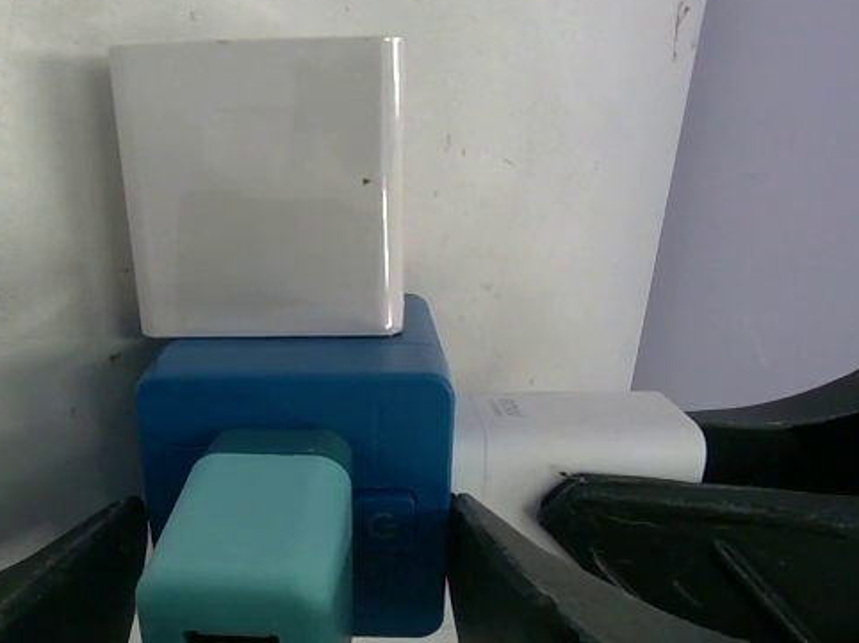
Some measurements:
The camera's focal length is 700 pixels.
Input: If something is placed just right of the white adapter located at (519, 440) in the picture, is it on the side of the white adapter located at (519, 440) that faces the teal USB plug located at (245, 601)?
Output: no
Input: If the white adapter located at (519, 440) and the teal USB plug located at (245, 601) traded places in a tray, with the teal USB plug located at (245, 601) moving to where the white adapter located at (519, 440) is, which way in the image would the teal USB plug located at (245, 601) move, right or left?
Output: right
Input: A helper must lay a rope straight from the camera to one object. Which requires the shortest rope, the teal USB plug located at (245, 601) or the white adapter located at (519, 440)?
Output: the teal USB plug
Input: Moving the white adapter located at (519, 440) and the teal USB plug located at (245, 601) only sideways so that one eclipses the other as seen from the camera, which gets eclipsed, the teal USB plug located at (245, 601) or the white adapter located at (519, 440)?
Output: the white adapter
